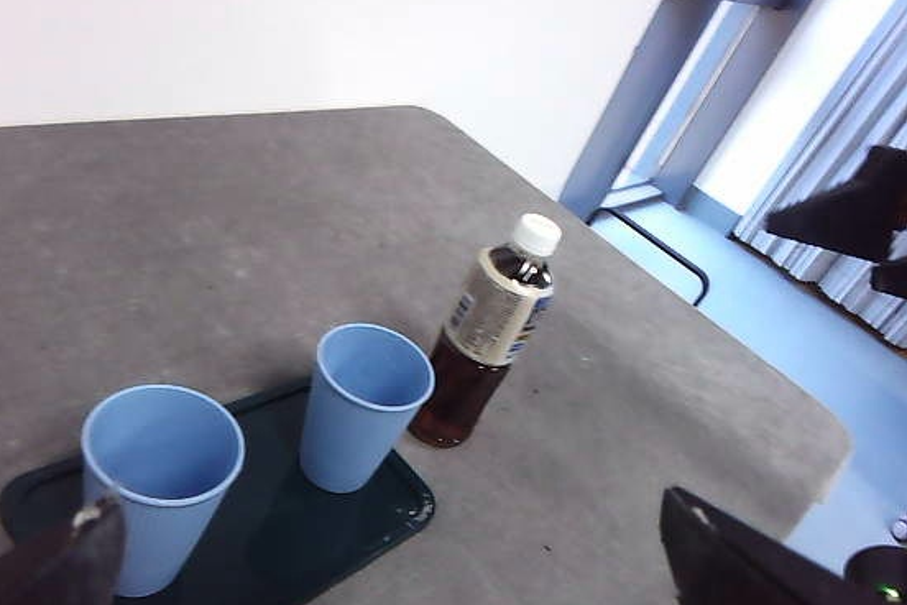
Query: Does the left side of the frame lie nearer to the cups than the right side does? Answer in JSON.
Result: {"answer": "yes"}
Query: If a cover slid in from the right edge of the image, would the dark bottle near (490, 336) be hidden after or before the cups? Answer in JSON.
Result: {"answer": "before"}
